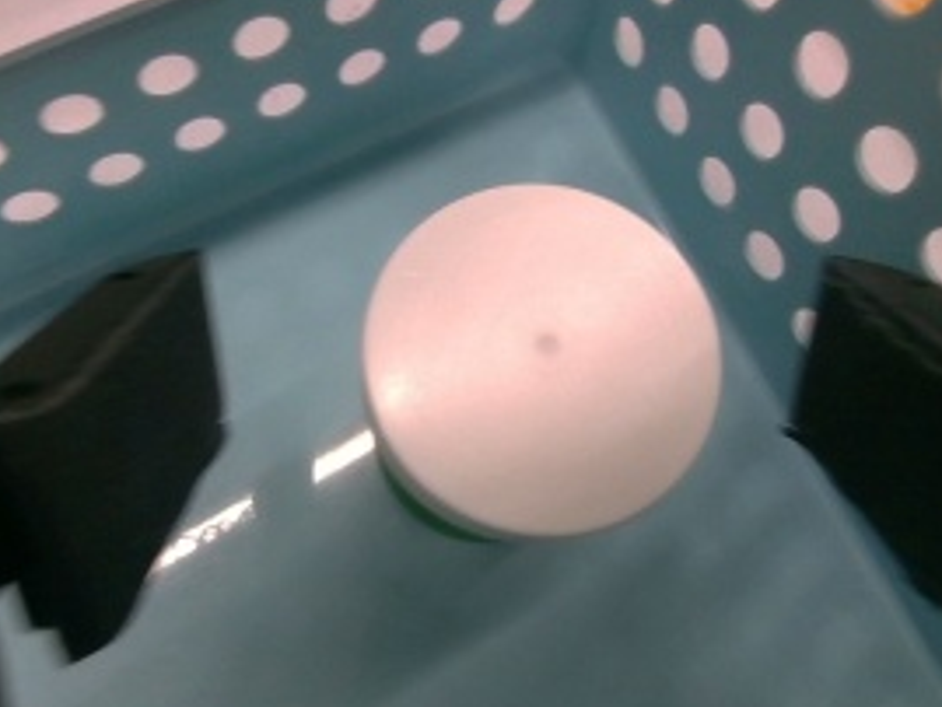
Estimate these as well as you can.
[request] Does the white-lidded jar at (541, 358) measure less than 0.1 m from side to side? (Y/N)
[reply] Y
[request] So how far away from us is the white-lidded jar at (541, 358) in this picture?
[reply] about 8.4 cm
